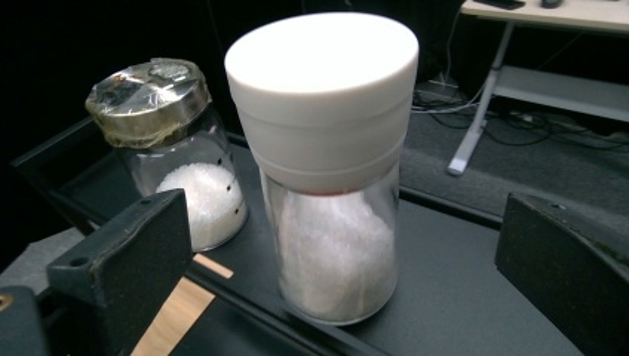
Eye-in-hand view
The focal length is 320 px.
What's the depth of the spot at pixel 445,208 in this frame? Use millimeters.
approx. 214 mm
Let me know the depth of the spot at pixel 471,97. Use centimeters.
approx. 190.6 cm
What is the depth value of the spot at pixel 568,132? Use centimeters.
approx. 170.2 cm
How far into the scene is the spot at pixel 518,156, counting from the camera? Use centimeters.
approx. 158.3 cm
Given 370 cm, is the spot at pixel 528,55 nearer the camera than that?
yes
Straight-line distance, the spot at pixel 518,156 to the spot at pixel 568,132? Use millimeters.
approx. 390 mm
